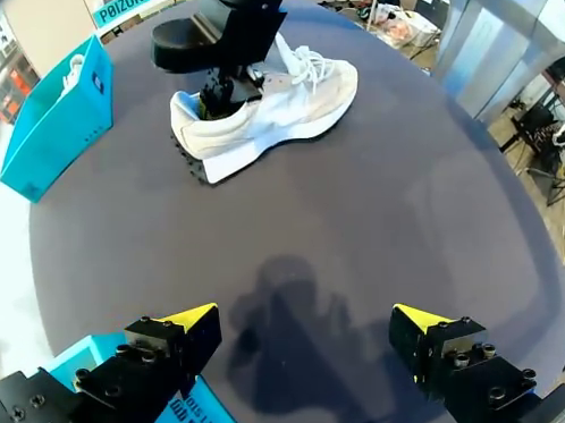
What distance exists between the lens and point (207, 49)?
162 millimetres

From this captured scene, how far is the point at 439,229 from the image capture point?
0.925 feet

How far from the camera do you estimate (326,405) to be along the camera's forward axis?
0.214 m

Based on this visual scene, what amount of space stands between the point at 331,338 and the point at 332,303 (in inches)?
1.68

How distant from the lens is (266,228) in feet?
0.971

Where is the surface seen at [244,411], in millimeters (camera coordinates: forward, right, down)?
(216, -54, 242)

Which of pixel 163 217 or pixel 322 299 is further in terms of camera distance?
pixel 163 217

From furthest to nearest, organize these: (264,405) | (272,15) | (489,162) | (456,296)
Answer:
1. (489,162)
2. (456,296)
3. (264,405)
4. (272,15)

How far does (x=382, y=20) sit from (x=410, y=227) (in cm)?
239.2

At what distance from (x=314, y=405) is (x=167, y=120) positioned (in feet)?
1.600

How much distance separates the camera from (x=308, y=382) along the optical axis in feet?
0.745

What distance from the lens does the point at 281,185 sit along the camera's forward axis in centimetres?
31.5

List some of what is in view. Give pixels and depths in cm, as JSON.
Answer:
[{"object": "sneaker", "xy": [287, 99], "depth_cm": 26.9}]

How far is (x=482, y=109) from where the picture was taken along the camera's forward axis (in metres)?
0.553

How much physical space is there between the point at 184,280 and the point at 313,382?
201 mm

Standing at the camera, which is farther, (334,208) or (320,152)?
(320,152)

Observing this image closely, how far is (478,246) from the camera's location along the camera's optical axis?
268 millimetres

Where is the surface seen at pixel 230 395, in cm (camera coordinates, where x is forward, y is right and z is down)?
(22.4, -6.9, 22.1)
